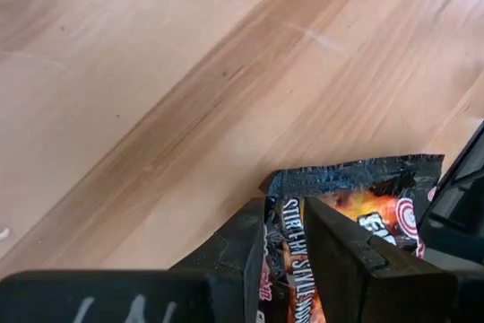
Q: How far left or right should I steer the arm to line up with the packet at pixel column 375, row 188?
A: 2.0 inches right
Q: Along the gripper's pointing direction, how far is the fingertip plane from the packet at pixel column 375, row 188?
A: ~1.7 inches
